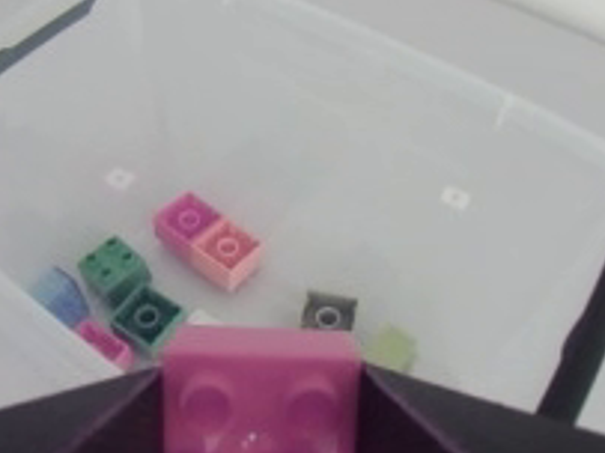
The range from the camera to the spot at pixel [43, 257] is 396 mm.
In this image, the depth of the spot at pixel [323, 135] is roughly 335 mm.
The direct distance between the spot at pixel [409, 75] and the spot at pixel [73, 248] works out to 245 mm.
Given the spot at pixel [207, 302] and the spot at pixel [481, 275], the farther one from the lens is the spot at pixel [207, 302].
